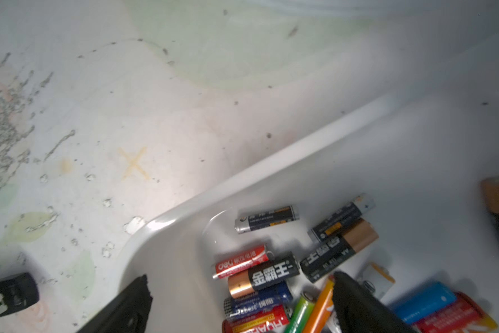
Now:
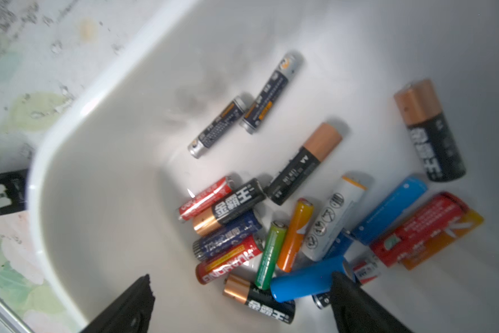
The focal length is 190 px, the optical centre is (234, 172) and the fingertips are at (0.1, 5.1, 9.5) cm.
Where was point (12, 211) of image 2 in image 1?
[9, 313]
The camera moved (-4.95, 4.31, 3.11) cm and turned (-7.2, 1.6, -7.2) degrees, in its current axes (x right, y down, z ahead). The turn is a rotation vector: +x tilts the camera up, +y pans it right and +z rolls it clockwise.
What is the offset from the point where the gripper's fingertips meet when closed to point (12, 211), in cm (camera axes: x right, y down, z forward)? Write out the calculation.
Match in image 1: (9, 313)
Lens distortion: small, but non-square pixels can throw off triangulation
Depth by eye ≈ 14.7 cm
Right of the camera ≈ -17.3 cm
Down from the camera ≈ 2.8 cm
Offset = (right, down, depth) - fingertips = (-17.3, 2.8, 14.7) - (0.1, 5.1, 9.5) = (-17.4, -2.3, 5.2) cm
Is that point where the fingertips would close? no
